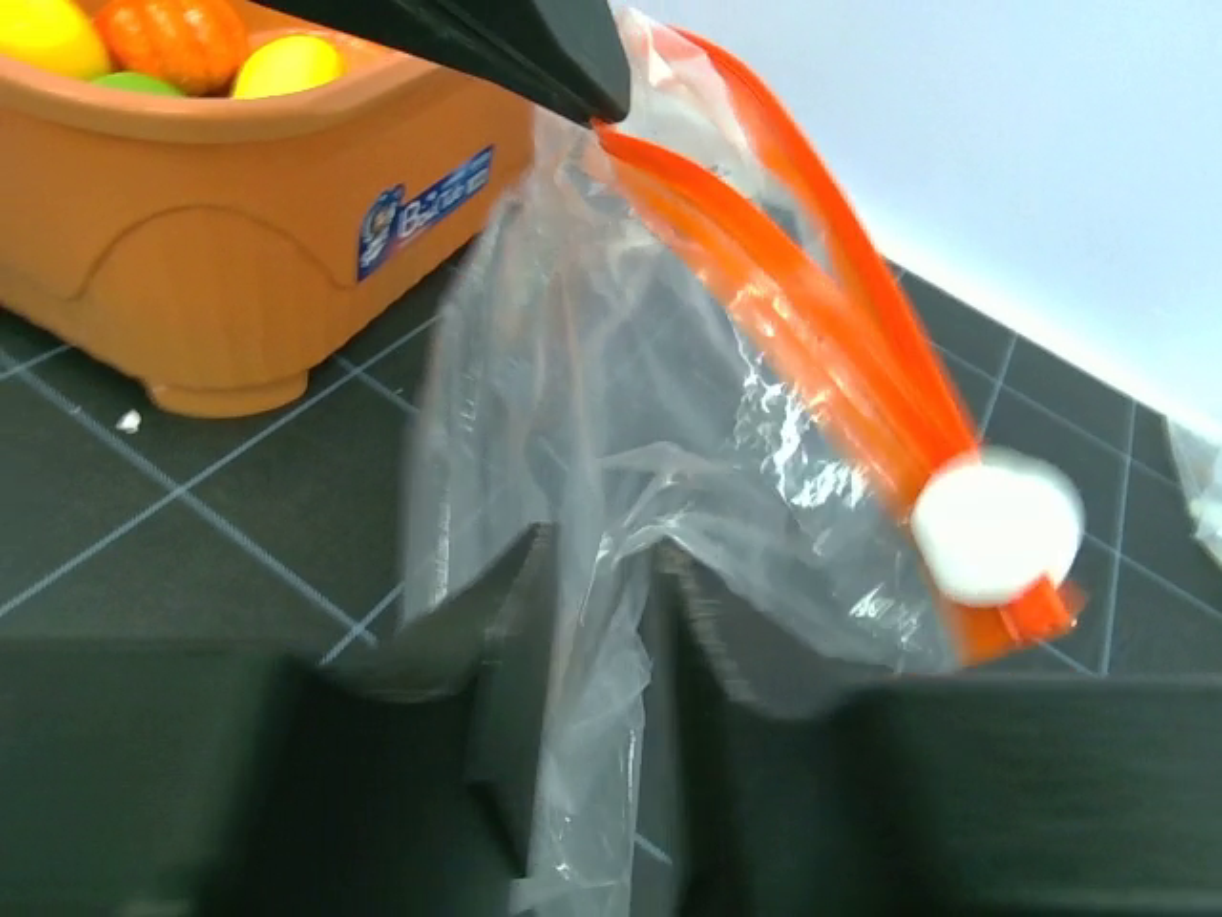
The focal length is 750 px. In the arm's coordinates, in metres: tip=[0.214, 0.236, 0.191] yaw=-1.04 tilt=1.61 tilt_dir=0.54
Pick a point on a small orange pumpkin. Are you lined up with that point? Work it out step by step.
Small orange pumpkin: pixel (188, 42)
Where the gripper would land, going straight down: (494, 820)
Gap right in the picture ≈ -0.225 m
Gap up in the picture ≈ 0.361 m
Picture right, in the arm's axes = (cos(yaw), sin(yaw)) = (cos(-1.04), sin(-1.04)) = (0.506, -0.862)
Picture up, in the arm's axes = (-sin(yaw), cos(yaw)) = (0.862, 0.506)
Move = gap right * picture right + gap up * picture up = -0.225 * (0.506, -0.862) + 0.361 * (0.862, 0.506) = (0.197, 0.377) m
New position = tip + move = (0.214, 0.236) + (0.197, 0.377) = (0.411, 0.613) m
Length of the move = sqrt(0.197^2 + 0.377^2) = 0.425 m
Lined up (within 0.02 m)? 0.425 >= 0.02, so no
